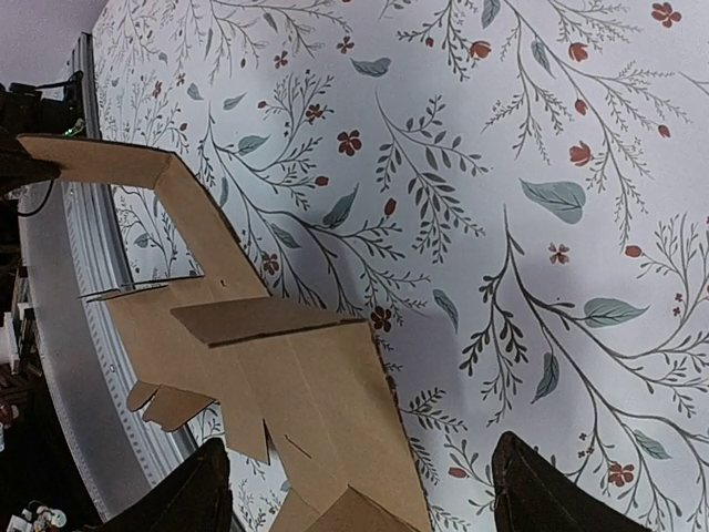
Q1. Is the cardboard seen at (229, 365) left or right of the gripper, and by how much (cm)? Answer in JSON. Count left as positive.
A1. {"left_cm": 9.1}

Q2. How far must the jaws travel forward to reach the level of the cardboard seen at (229, 365) (cm)? Answer in JSON.
A2. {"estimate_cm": 14.0}

